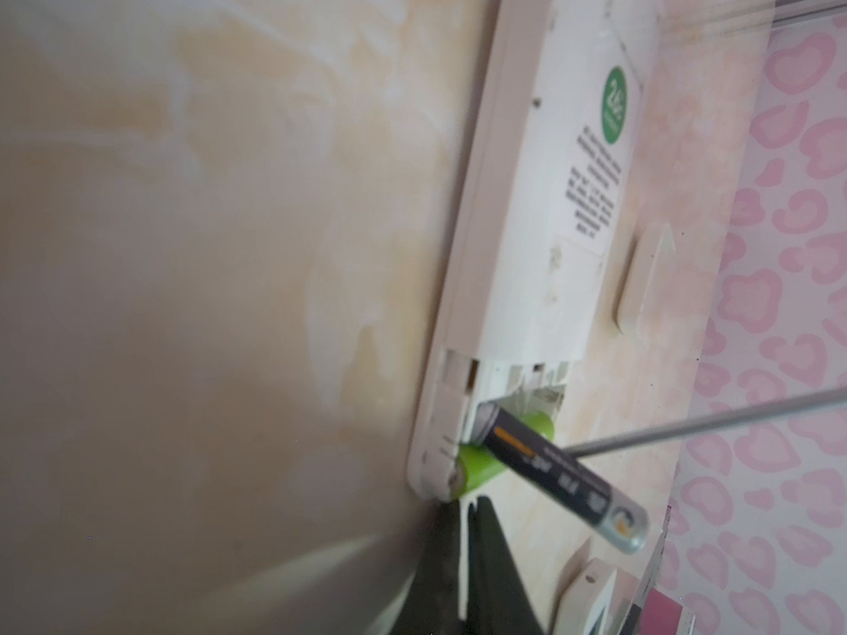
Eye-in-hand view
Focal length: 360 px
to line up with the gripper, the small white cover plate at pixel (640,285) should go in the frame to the left.
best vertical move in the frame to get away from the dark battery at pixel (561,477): down
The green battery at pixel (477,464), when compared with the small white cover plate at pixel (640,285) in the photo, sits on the left.
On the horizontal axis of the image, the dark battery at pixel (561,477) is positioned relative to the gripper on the right.
